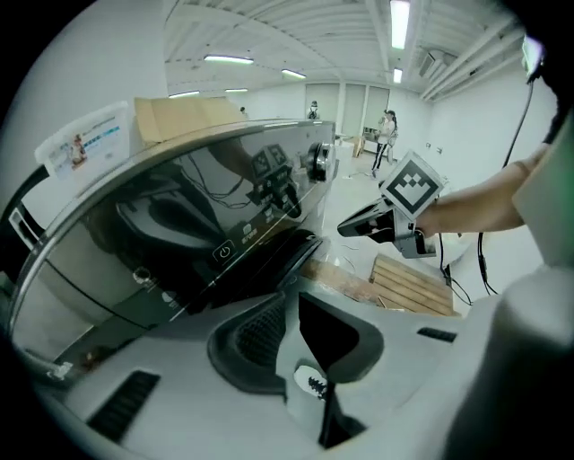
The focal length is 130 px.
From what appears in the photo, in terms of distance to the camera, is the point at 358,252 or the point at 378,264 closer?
the point at 378,264

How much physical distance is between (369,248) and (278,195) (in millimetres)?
1570

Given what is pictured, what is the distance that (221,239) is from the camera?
0.308 ft

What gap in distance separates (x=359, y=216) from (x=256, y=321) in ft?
0.747

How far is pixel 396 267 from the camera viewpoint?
1102 mm

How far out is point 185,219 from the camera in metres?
0.067

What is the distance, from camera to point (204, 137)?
6.2 cm

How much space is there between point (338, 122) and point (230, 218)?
5893mm

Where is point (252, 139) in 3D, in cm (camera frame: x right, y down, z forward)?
(-2.7, -6.4, 8.8)

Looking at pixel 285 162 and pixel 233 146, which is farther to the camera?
pixel 285 162

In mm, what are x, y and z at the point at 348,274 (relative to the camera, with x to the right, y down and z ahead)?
(425, 338, 896)

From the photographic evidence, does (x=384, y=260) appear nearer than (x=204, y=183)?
No

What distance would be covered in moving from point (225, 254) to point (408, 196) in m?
0.221

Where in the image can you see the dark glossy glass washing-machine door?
(170, 216)

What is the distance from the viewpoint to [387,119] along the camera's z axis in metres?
2.486

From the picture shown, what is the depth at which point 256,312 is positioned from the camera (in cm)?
7.3

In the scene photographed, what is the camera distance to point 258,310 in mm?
75

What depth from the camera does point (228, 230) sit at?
0.319ft
